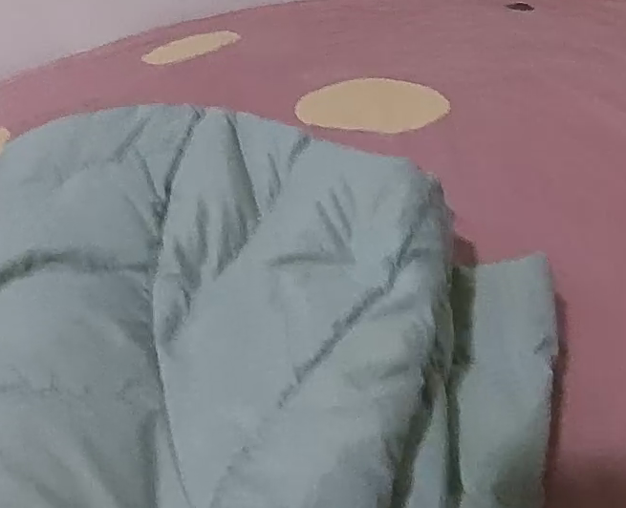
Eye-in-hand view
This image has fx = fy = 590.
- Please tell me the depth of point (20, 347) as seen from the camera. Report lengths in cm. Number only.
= 14
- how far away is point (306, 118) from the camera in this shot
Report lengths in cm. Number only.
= 40
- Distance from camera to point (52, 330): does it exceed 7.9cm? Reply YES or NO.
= YES
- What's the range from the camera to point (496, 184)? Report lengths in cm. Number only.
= 30
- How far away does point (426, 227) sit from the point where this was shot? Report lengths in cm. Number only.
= 16
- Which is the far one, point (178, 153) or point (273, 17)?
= point (273, 17)
